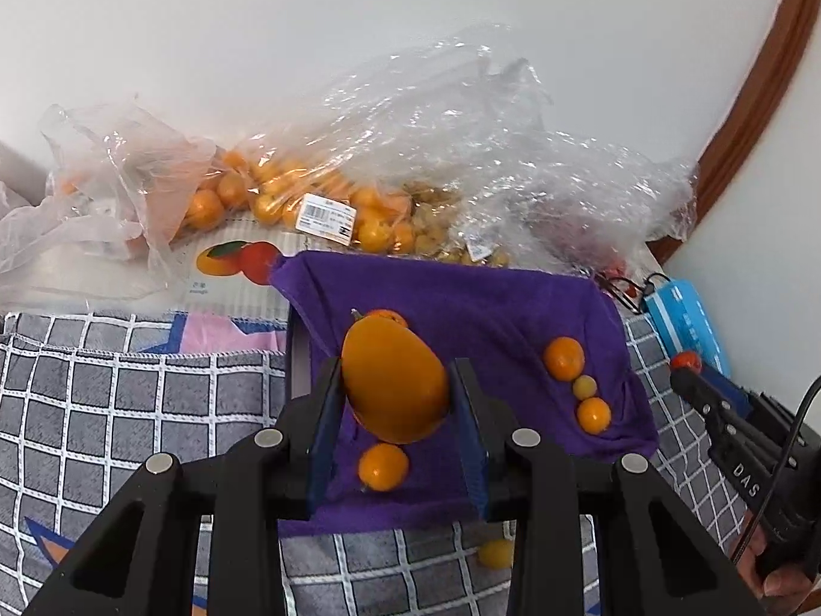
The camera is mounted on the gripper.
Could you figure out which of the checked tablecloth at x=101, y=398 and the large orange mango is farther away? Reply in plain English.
The more distant is the checked tablecloth.
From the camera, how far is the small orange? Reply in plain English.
That's 7.8 inches.
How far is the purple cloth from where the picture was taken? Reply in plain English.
About 13.8 inches.
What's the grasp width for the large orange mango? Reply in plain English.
roughly 1.6 inches
